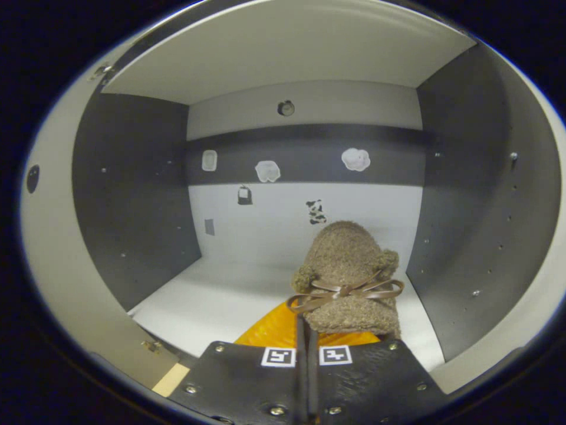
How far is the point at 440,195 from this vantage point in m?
0.207

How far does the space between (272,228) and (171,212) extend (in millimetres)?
223

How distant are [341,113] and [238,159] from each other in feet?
0.706

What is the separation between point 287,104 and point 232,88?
0.425 ft

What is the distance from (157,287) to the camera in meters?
0.296

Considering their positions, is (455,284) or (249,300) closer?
(455,284)

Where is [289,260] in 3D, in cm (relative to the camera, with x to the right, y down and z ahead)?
(1.2, 11.3, 38.1)

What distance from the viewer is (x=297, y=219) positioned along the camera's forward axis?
1.152 feet

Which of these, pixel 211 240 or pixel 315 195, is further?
pixel 211 240

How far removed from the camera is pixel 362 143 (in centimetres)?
28.1

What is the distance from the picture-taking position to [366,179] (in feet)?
0.974

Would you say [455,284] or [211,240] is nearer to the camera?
[455,284]

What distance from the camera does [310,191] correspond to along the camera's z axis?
12.99 inches

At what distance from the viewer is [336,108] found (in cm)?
27.6

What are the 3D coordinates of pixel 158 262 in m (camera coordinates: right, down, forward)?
(-0.256, 0.111, 0.314)

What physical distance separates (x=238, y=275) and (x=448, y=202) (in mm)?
405

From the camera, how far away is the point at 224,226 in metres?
0.403

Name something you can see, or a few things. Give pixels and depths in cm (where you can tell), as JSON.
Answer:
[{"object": "bottom shelf", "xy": [203, 301], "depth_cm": 28.0}, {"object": "shoe", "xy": [346, 277]}]
